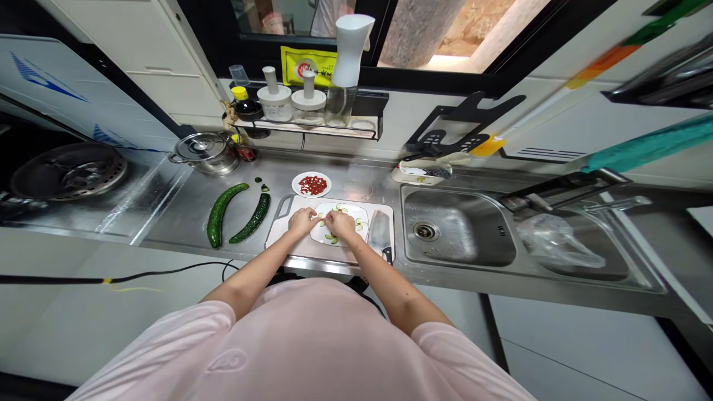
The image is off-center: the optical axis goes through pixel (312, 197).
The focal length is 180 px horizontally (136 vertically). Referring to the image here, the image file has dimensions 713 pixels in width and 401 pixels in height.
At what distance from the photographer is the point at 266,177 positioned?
774mm

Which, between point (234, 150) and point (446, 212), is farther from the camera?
point (446, 212)

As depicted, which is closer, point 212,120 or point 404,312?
point 404,312

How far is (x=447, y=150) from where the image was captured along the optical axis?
1.693ft

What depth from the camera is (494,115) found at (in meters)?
0.45

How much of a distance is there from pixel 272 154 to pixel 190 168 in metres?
0.34

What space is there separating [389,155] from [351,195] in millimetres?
252

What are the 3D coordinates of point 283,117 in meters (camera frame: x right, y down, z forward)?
(-0.072, -0.261, 0.435)

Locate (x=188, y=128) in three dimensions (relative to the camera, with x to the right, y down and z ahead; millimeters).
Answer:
(-457, -331, 647)

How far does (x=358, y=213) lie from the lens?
1.929 ft

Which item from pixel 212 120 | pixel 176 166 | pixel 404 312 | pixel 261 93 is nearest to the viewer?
pixel 404 312

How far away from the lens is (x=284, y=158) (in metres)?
0.74

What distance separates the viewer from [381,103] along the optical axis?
0.44 metres

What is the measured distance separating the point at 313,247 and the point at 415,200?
0.57 meters

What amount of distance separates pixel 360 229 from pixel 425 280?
0.26 meters

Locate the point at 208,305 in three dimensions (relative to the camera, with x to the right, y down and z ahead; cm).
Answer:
(-15.5, 21.2, 26.1)

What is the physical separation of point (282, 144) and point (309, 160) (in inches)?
5.23

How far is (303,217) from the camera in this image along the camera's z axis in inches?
20.20

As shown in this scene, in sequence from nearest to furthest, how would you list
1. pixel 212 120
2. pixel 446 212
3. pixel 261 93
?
pixel 261 93
pixel 212 120
pixel 446 212

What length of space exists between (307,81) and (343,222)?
43.1cm

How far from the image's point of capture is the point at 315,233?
1.813ft

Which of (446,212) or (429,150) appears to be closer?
(429,150)

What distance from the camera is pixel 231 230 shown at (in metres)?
0.58
